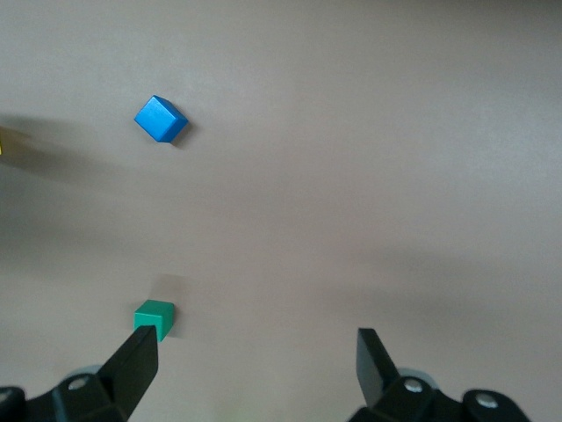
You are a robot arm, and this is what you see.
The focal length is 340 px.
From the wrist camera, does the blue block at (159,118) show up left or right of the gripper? Confirmed: left.
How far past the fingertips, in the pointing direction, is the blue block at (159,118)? 360 millimeters more.
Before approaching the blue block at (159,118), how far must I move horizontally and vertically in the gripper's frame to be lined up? Move 169 millimeters to the left and 159 millimeters up.
